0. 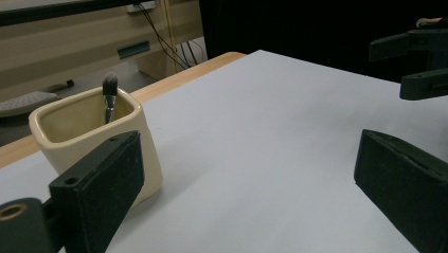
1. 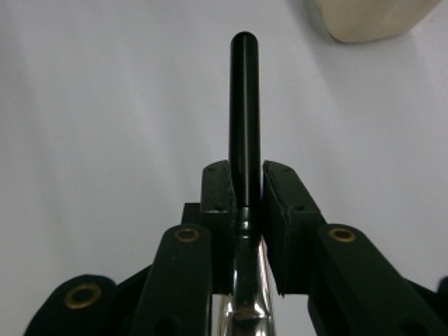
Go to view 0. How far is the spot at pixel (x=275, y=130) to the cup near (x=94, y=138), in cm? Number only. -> 24.0
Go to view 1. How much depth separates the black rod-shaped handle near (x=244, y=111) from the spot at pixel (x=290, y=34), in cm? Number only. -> 15.5
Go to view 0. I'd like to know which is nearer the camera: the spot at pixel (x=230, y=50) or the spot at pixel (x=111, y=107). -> spot at pixel (x=111, y=107)
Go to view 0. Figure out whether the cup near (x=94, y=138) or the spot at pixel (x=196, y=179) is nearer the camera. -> cup near (x=94, y=138)
